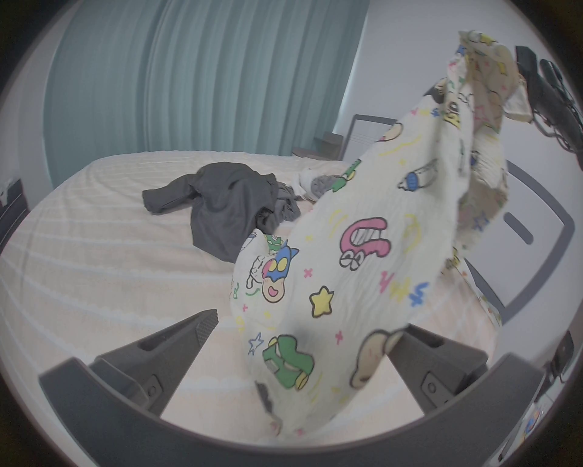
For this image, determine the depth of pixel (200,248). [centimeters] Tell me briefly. 27.4 cm, roughly.
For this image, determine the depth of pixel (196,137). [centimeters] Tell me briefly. 106.1 cm, roughly.
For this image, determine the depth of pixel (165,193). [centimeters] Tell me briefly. 32.9 cm, roughly.
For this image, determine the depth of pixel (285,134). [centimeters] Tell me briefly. 131.8 cm, roughly.
